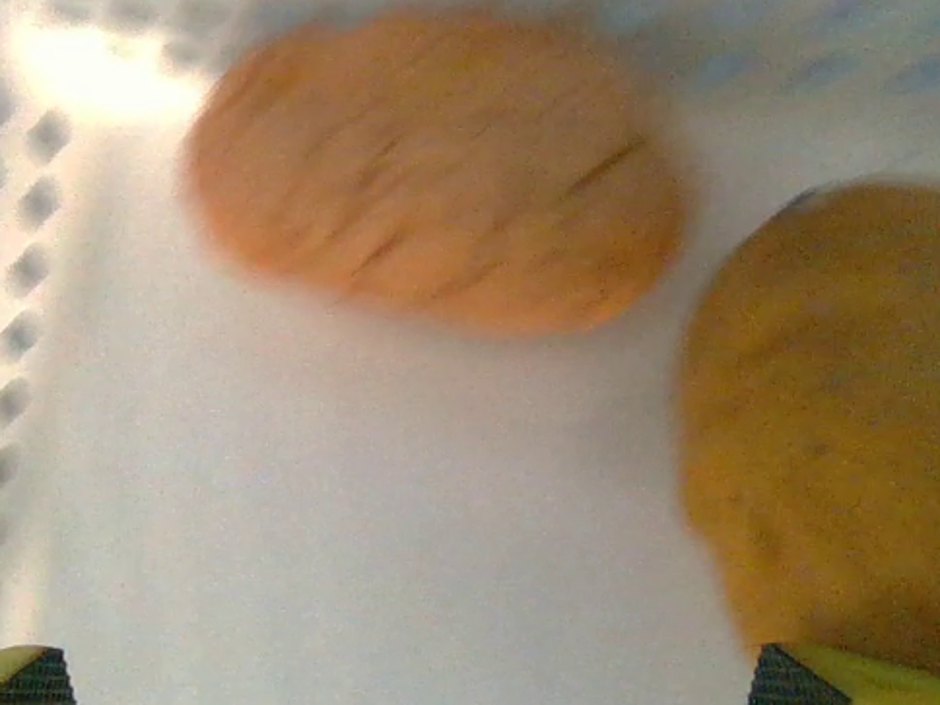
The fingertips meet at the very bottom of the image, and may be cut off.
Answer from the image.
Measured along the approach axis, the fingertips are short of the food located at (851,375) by 1.4 cm.
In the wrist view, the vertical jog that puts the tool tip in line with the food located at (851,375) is 3.5 cm up.
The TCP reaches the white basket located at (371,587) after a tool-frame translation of 0.7 cm left, 3.4 cm down and 5.8 cm forward.
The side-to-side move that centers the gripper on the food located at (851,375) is 5.2 cm right.
